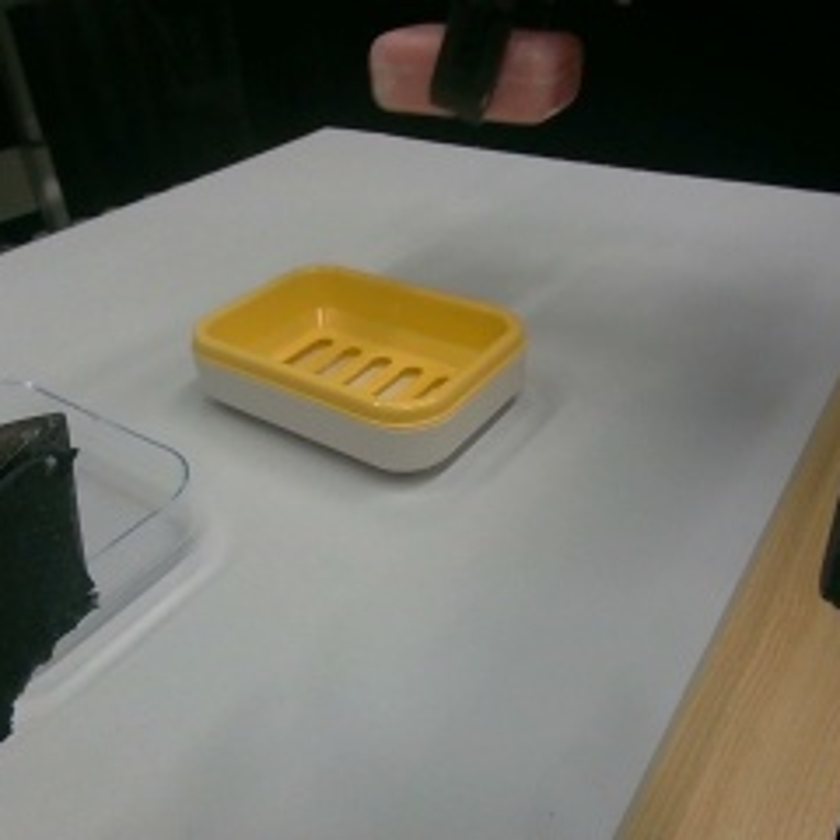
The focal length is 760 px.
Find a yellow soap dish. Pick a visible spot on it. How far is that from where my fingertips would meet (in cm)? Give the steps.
Where the fingertips would meet: pixel (446, 470), depth ≈ 11.4 cm
Yellow soap dish: pixel (362, 358), depth ≈ 35.7 cm
Ahead = object depth - fingertip depth = 35.7 - 11.4 = 24.3 cm
Right of the fingertips ≈ -1.9 cm
Down from the fingertips ≈ -3.6 cm
Straight-line distance = √(ahead² + right² + down²) = √(24.3² + (-1.9)² + (-3.6)²) = 24.6 cm
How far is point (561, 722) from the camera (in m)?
0.207
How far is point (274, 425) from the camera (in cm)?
33.2
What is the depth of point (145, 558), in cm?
25.8
